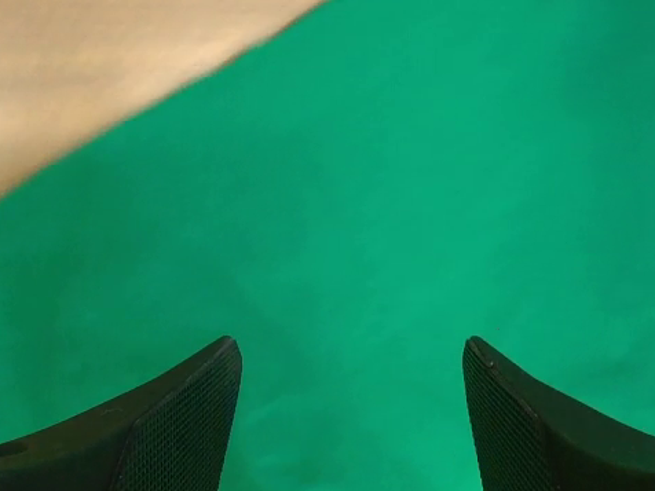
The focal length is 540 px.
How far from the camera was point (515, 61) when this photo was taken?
308 millimetres

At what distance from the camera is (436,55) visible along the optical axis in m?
0.278

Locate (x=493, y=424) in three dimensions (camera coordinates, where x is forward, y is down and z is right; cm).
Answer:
(10.8, 3.7, 3.5)

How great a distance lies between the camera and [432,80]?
27.9 centimetres

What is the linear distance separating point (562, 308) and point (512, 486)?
0.295 m

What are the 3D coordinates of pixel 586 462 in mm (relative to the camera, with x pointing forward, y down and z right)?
(61, 26, 32)

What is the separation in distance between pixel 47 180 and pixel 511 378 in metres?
0.171

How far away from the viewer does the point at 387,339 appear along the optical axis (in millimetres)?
283

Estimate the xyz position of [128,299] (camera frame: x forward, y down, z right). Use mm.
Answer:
(216, 21, -78)

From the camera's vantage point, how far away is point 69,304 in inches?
8.12

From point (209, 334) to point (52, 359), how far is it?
2.33 inches

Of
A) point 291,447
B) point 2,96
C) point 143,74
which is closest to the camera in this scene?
point 2,96

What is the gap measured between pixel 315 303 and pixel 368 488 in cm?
11.6

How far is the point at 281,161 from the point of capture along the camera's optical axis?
24.1 centimetres

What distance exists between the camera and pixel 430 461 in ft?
1.025

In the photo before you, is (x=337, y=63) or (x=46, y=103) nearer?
(x=46, y=103)

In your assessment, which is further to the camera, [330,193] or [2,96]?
[330,193]

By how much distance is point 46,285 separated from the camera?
0.662ft

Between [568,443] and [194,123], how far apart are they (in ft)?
0.618

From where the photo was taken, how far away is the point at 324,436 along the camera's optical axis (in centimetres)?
27.1

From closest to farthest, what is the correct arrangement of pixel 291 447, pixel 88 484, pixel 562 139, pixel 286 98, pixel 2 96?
1. pixel 88 484
2. pixel 2 96
3. pixel 286 98
4. pixel 291 447
5. pixel 562 139

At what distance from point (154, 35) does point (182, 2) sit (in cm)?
1.7
